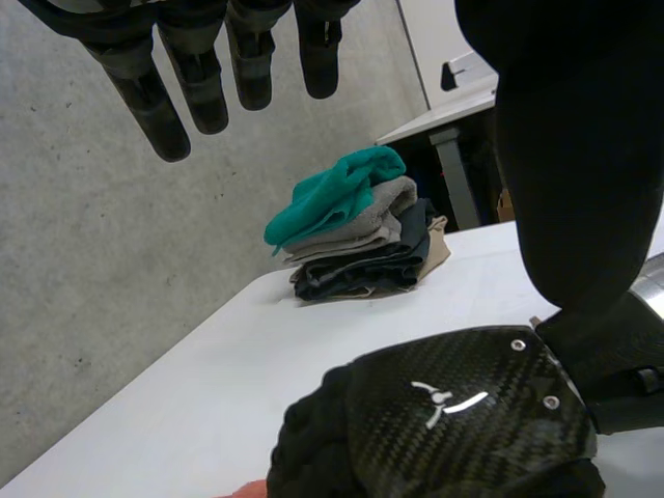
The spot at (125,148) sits 0.73 meters from the camera.
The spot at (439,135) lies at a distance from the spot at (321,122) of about 0.53 meters.
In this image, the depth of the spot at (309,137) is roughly 1.30 meters.
